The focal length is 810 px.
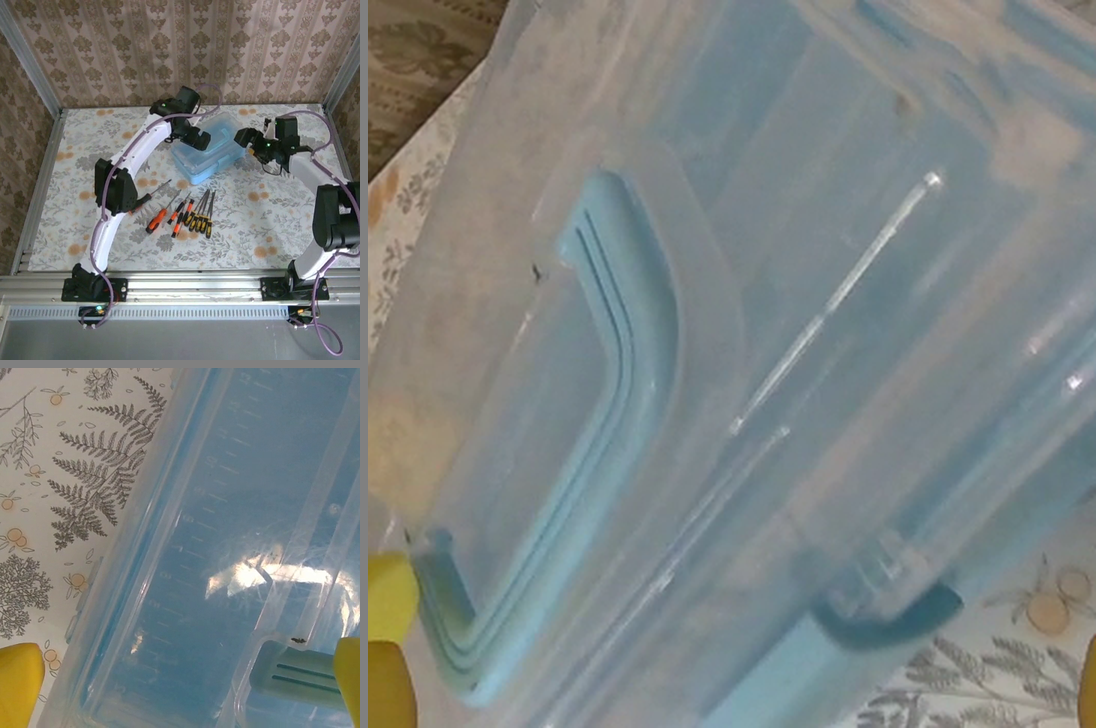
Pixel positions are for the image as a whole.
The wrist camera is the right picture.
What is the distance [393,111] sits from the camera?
0.610 metres

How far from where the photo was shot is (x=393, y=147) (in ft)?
2.173

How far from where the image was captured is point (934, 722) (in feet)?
0.763

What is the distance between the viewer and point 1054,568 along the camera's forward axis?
210 millimetres

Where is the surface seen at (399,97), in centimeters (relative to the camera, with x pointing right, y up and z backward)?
(-24.5, 19.6, -59.1)

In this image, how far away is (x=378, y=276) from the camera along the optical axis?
627mm

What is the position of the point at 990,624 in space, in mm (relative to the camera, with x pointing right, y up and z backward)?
(72, -73, -222)

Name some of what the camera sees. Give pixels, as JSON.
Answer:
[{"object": "lid handle", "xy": [613, 416]}, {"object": "blue clip", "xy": [784, 683]}]

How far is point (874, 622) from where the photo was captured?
0.154 meters

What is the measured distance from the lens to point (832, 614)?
0.155 metres

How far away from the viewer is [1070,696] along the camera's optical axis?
8.02 inches
